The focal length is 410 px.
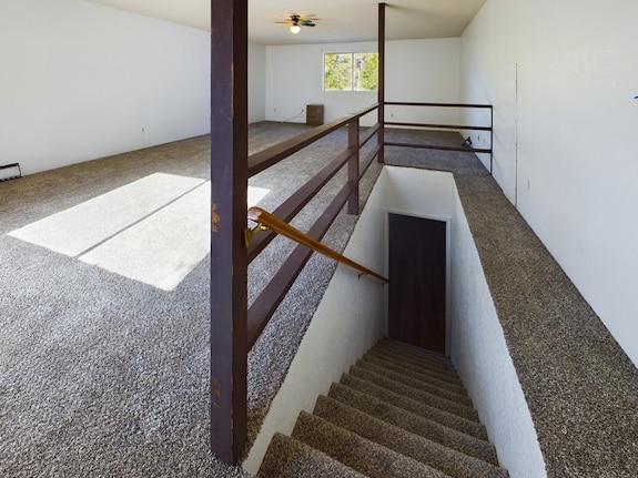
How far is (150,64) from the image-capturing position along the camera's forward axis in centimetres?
671

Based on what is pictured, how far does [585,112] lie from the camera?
2149mm

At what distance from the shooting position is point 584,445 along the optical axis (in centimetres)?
129

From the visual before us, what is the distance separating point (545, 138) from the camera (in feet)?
9.36

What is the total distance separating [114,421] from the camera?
135cm

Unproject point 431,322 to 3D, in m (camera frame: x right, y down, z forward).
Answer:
(1.73, 1.29, 6.38)

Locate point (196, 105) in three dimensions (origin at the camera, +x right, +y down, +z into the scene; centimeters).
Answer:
(-243, -265, 812)

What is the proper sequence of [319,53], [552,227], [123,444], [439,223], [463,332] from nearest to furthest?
[123,444]
[552,227]
[463,332]
[439,223]
[319,53]

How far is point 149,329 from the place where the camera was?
6.17ft

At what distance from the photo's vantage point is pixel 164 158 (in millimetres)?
6087

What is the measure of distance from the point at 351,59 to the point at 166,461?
1009 centimetres

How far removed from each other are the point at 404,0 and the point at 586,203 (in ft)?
13.5

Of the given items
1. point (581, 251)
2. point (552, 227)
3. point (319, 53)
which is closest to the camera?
point (581, 251)

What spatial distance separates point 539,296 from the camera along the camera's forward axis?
2.20 m

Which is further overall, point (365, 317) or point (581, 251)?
point (365, 317)

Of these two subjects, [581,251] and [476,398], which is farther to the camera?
[476,398]

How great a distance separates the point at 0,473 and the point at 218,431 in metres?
0.61

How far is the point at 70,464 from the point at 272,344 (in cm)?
79

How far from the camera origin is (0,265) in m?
2.52

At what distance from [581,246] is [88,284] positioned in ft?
8.91

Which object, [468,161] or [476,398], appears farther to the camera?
[468,161]

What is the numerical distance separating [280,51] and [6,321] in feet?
32.5

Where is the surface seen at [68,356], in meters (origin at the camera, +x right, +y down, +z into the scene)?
(-1.03, 0.48, 1.69)
